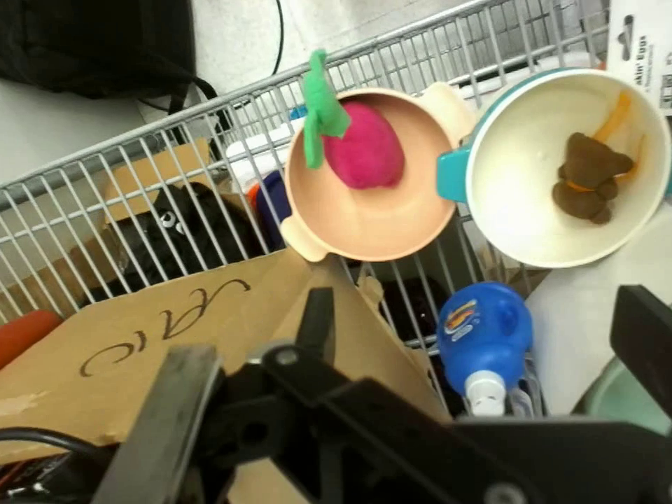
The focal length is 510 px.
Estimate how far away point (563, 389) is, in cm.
34.6
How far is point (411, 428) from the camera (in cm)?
8.7
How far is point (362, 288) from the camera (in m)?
0.44
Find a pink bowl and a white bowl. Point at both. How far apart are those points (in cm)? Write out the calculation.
Pink bowl: pixel (386, 228), depth: about 38.5 cm
White bowl: pixel (512, 203), depth: about 36.9 cm
Offset across the image: about 9.2 cm
Depth offset = 38.5 - 36.9 = 1.6 cm
Total distance = sqrt(offset across the image^2 + depth offset^2) = sqrt(9.2^2 + 1.6^2) = 9.3 cm
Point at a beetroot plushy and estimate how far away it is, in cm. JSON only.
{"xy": [365, 151], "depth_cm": 33.0}
